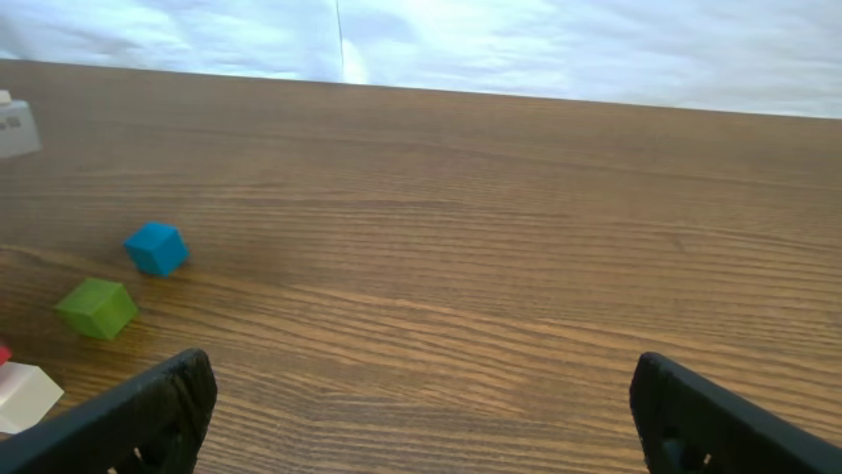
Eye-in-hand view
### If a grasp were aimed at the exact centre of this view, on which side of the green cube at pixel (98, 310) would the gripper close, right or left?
right

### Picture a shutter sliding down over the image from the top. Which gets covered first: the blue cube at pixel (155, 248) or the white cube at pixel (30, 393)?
the blue cube

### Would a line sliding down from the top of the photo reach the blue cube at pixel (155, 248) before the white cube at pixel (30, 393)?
yes

